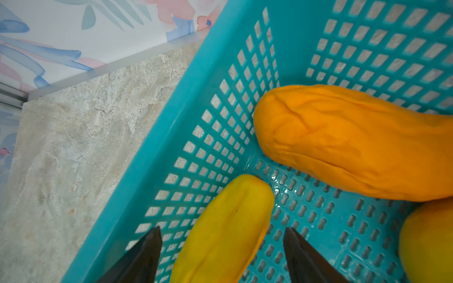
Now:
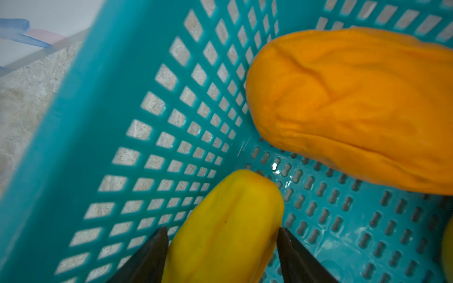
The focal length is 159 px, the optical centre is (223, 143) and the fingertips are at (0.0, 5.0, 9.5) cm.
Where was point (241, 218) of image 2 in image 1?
[247, 210]
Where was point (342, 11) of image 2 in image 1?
[323, 66]
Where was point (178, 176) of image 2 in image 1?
[203, 178]
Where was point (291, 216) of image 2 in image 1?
[287, 216]
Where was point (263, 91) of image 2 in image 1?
[265, 123]
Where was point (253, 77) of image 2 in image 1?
[258, 113]
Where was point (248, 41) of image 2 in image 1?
[256, 88]
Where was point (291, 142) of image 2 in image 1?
[285, 158]
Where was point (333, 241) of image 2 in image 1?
[319, 237]
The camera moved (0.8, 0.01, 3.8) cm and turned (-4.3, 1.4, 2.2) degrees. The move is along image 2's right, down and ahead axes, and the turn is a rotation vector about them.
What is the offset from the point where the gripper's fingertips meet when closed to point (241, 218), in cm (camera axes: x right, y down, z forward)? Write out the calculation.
Match in image 1: (247, 210)
Lens distortion: small
Without the rotation = (247, 210) rotated by (4.3, -1.4, -2.2) degrees = (245, 195)
Parallax in y = 195 − 218 = -23 px
Pixels from centre = 195 − 143 = 52 px
Depth = (focal length × move down − pixels from centre × move ahead) / parallax = (159 × 0.01 − 52 × 3.8) / (-23) = (1.59 − 197.6) / (-23) = -196.01 / (-23) = 8.5 cm
Right of the camera ≈ 1.0 cm
Down from the camera ≈ 3.7 cm
Offset = (right, down, depth) − fingertips = (1.0, 3.7, 8.5) − (0.0, 5.0, 9.5) = (1.0, -1.3, -1.0) cm
Between the fingers? maybe
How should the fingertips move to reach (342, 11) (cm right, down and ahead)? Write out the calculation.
Match in image 1: (323, 66)
Lens distortion: small
Without the rotation = (323, 66) rotated by (4.3, -1.4, -2.2) degrees = (318, 48)
Parallax in y = 48 − 11 = 37 px
Pixels from centre = 48 − 143 = -95 px
Depth = (focal length × move down − pixels from centre × move ahead) / parallax = (159 × 0.01 − (-95) × 3.8) / 37 = (1.59 − (-361)) / 37 = 362.59 / 37 = 9.8 cm
Right of the camera ≈ 7.4 cm
Down from the camera ≈ -7.7 cm
Offset = (right, down, depth) − fingertips = (7.4, -7.7, 9.8) − (0.0, 5.0, 9.5) = (7.4, -12.7, 0.3) cm
Between the fingers? no
